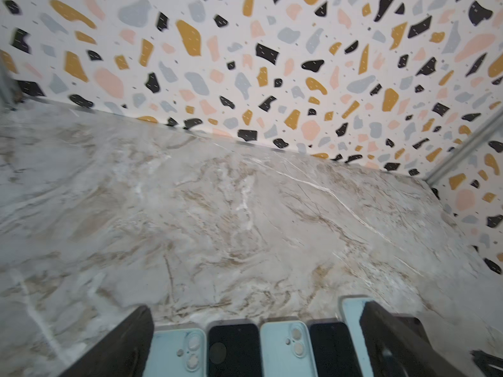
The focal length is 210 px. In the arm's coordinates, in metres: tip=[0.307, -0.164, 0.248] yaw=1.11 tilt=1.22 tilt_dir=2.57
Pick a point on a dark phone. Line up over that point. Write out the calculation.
Dark phone: pixel (233, 341)
Going straight down, the gripper lands: below the picture
Offset right in the picture ≈ 0.041 m
Offset up in the picture ≈ 0.035 m
Picture right, in the arm's axes = (cos(yaw), sin(yaw)) = (cos(1.11), sin(1.11)) = (0.445, 0.896)
Picture up, in the arm's axes = (-sin(yaw), cos(yaw)) = (-0.896, 0.445)
Move = offset right × picture right + offset up × picture up = 0.041 × (0.445, 0.896) + 0.035 × (-0.896, 0.445) = (-0.013, 0.052) m
Target = tip + move = (0.307, -0.164) + (-0.013, 0.052) = (0.294, -0.112) m
Length of the move = √((-0.013)² + 0.052²) = 0.054 m
Lined up already (within 0.02 m)? 0.054 ≥ 0.02, so no
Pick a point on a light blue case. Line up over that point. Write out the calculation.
Light blue case: pixel (282, 343)
Going straight down, the gripper lands: below the picture
Offset right in the picture ≈ 0.113 m
Offset up in the picture ≈ 0.037 m
Picture right, in the arm's axes = (cos(yaw), sin(yaw)) = (cos(1.11), sin(1.11)) = (0.445, 0.896)
Picture up, in the arm's axes = (-sin(yaw), cos(yaw)) = (-0.896, 0.445)
Move = offset right × picture right + offset up × picture up = 0.113 × (0.445, 0.896) + 0.037 × (-0.896, 0.445) = (0.017, 0.118) m
Target = tip + move = (0.307, -0.164) + (0.017, 0.118) = (0.324, -0.046) m
Length of the move = √(0.017² + 0.118²) = 0.119 m
Lined up already (within 0.02 m)? 0.119 ≥ 0.02, so no
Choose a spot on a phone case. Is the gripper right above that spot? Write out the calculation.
Phone case: pixel (350, 304)
Going straight down, the gripper lands: below the picture
Offset right in the picture ≈ 0.248 m
Offset up in the picture ≈ 0.097 m
Picture right, in the arm's axes = (cos(yaw), sin(yaw)) = (cos(1.11), sin(1.11)) = (0.445, 0.896)
Picture up, in the arm's axes = (-sin(yaw), cos(yaw)) = (-0.896, 0.445)
Move = offset right × picture right + offset up × picture up = 0.248 × (0.445, 0.896) + 0.097 × (-0.896, 0.445) = (0.023, 0.265) m
Target = tip + move = (0.307, -0.164) + (0.023, 0.265) = (0.330, 0.101) m
Length of the move = √(0.023² + 0.265²) = 0.266 m
Lined up (within 0.02 m)? 0.266 ≥ 0.02, so no
